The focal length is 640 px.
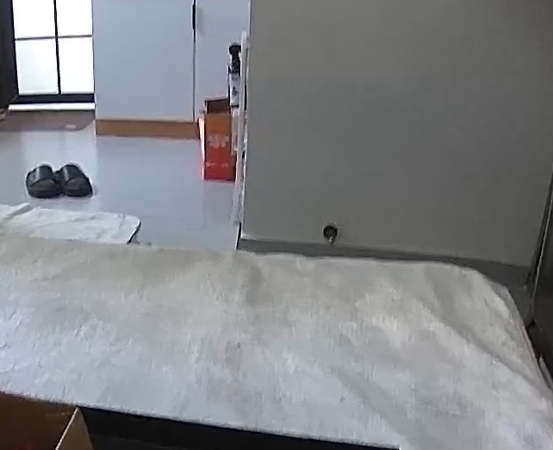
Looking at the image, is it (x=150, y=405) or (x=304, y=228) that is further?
(x=304, y=228)

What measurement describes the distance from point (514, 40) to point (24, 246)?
138.7 cm

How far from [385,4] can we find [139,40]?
152.5 cm

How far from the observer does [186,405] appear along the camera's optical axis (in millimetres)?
600

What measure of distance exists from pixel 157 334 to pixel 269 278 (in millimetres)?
191

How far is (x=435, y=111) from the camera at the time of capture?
5.704ft

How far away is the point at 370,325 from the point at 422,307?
8.3 centimetres

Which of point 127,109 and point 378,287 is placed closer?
point 378,287

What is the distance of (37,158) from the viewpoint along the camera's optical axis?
268.7cm

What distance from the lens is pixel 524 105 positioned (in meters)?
1.713

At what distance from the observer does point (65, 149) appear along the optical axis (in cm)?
279.9

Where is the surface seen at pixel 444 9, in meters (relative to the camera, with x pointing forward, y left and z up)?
(1.627, -0.460, 0.583)

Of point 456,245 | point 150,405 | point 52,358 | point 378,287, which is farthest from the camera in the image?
point 456,245

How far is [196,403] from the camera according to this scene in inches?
23.84

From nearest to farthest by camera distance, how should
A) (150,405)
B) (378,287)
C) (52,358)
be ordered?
(150,405), (52,358), (378,287)

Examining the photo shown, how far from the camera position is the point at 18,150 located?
2.801m

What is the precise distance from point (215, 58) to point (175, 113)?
336mm

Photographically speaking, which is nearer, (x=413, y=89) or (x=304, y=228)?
(x=413, y=89)

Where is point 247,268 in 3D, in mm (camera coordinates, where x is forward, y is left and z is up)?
(873, 39, -59)

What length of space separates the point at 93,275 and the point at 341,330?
33.6 cm

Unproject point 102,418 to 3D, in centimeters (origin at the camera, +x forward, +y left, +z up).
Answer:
(51.9, 14.9, -16.5)

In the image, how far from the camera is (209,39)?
2.816 m

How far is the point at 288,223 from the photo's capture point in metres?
1.893
